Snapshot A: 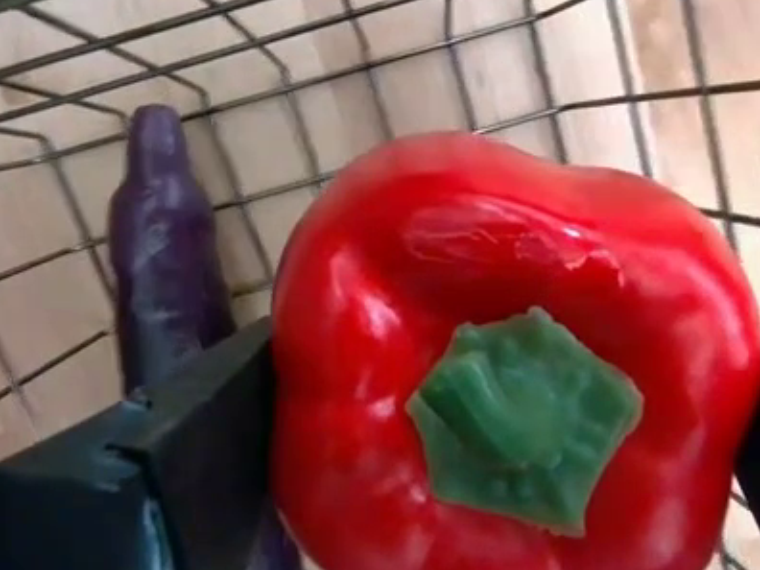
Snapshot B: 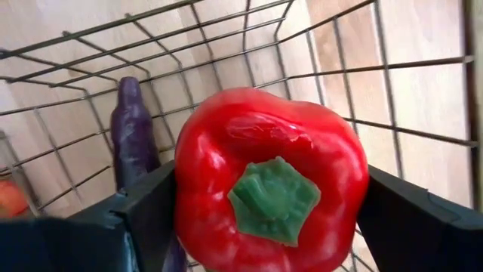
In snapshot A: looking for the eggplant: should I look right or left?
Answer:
left
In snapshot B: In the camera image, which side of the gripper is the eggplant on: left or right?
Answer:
left
